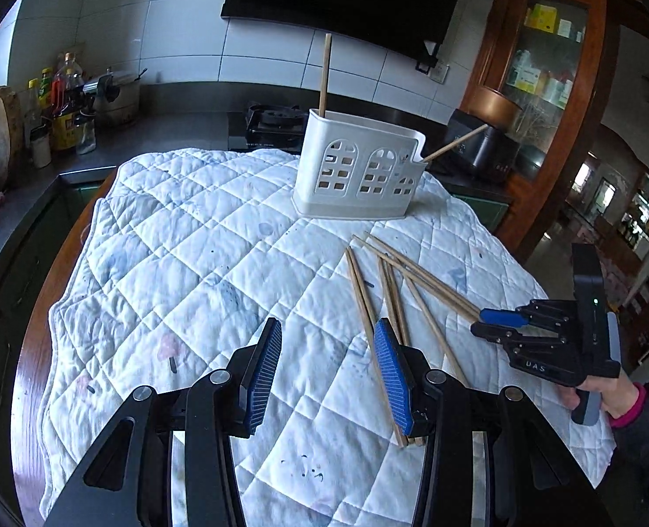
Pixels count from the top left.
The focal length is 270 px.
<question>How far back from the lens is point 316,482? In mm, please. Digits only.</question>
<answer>142</answer>
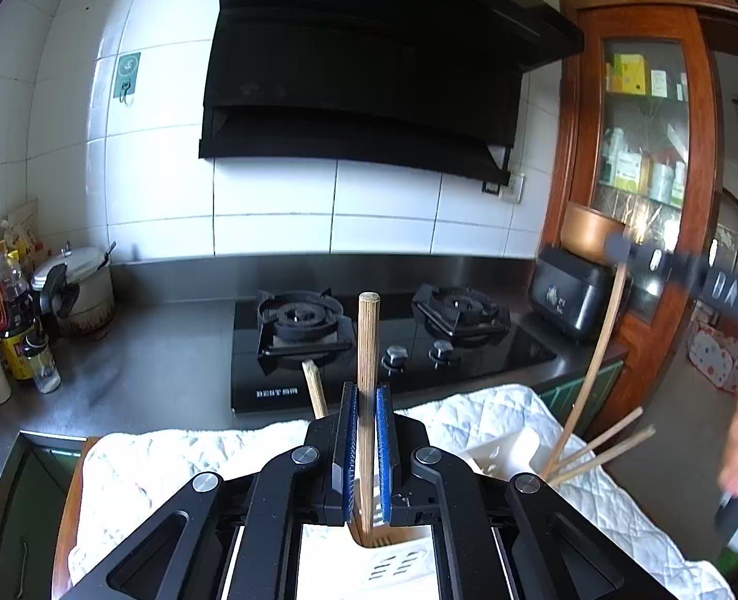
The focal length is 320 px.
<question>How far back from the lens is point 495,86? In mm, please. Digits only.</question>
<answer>752</answer>
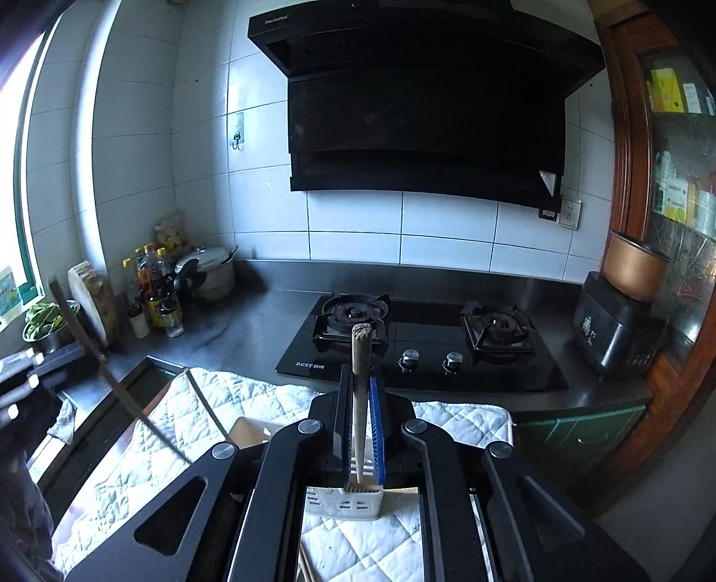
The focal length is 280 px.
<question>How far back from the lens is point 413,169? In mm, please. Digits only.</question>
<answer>748</answer>
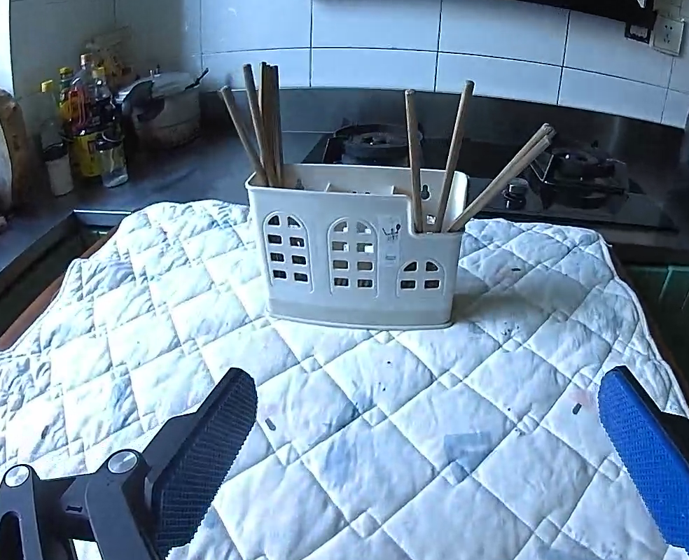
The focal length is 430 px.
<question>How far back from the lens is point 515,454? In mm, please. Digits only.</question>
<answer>291</answer>
